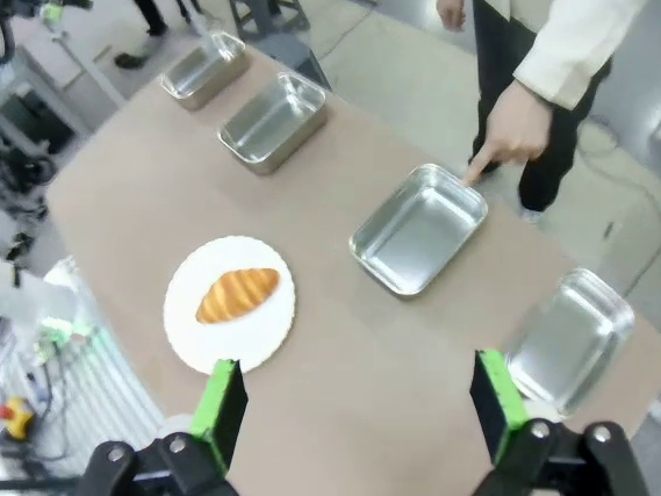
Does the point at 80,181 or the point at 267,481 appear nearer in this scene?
the point at 267,481

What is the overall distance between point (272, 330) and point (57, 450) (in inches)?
26.33

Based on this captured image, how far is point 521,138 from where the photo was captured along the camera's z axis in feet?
1.667

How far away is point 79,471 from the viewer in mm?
722

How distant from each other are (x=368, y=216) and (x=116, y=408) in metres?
0.652

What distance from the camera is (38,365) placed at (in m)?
0.824

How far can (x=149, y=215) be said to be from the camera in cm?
73.9

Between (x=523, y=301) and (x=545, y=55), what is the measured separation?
33.8 centimetres

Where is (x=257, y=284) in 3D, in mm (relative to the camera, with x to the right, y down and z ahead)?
(-105, 52, 599)

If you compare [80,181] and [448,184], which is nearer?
[448,184]

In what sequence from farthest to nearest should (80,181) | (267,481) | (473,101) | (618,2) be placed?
(473,101) > (80,181) > (267,481) > (618,2)

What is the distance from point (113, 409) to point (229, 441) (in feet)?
2.739

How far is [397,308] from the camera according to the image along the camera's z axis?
0.582 meters

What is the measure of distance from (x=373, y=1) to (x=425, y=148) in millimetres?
1015

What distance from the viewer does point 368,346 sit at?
57.0 cm

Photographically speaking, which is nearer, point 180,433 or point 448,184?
point 180,433

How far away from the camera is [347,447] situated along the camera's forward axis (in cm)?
52.3

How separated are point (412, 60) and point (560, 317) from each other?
159.5cm

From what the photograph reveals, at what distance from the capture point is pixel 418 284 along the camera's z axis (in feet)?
1.930

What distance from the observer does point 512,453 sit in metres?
0.081

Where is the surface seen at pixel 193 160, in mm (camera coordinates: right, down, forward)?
(-262, -166, 765)

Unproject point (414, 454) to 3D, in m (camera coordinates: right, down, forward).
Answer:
(0.110, 0.273, 0.503)

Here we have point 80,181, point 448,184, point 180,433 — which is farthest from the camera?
point 80,181
